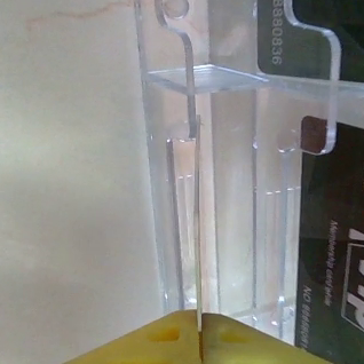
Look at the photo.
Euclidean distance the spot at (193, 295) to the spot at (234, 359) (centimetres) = 9.6
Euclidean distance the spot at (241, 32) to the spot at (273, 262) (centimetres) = 8.6
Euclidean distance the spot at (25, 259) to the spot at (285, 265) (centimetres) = 9.3
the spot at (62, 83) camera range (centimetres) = 12.7
